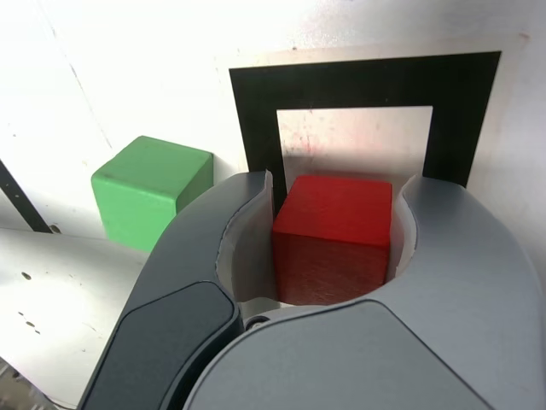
farther of the red cube at (333, 237) and the green cube at (152, 190)	the green cube
proximity winner the spot at pixel (62, 272) vs the spot at pixel (483, 178)	the spot at pixel (483, 178)
the spot at pixel (392, 102) depth value	5.0 inches
distance from camera to the spot at pixel (148, 237)	6.0 inches
